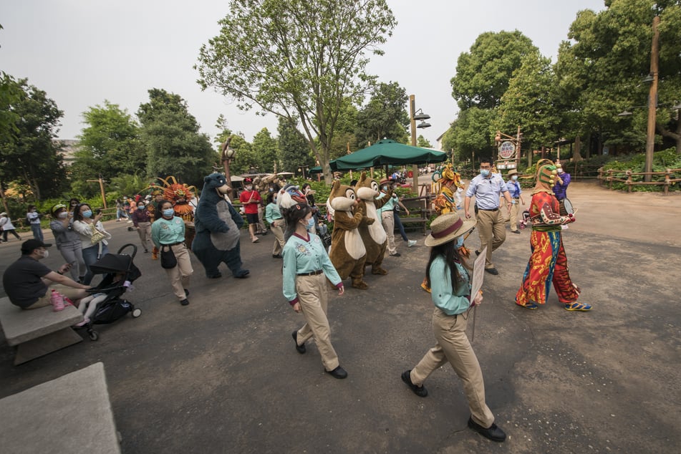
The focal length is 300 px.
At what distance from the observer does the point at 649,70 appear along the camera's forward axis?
15.1m

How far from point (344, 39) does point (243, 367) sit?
553 inches

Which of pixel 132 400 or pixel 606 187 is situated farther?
pixel 606 187

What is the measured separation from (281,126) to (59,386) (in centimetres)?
3967

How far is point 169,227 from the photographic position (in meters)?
4.88

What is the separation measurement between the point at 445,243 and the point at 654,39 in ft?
61.7

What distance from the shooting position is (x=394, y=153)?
7589 mm

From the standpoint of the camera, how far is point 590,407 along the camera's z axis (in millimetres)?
2580

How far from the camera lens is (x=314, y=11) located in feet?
41.1

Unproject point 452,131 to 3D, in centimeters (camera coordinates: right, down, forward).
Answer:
(1235, -1061, 3363)

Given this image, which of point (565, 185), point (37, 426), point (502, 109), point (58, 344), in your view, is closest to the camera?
point (37, 426)

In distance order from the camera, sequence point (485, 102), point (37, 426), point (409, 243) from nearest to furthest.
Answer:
point (37, 426)
point (409, 243)
point (485, 102)

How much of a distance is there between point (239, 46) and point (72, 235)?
1093 centimetres

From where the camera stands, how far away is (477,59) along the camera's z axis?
29851mm

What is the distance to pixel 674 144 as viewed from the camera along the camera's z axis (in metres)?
21.7

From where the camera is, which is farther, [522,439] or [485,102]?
[485,102]

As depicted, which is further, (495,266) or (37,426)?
(495,266)

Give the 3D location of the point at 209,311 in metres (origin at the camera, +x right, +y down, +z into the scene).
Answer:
(-2.13, 1.36, 4.83)

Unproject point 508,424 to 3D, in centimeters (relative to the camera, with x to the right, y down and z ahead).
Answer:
(132, 157, 246)

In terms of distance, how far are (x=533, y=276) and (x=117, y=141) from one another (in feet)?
142

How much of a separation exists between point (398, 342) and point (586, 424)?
1715 millimetres

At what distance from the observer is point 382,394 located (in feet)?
9.32

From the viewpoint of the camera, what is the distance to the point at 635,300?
14.1ft
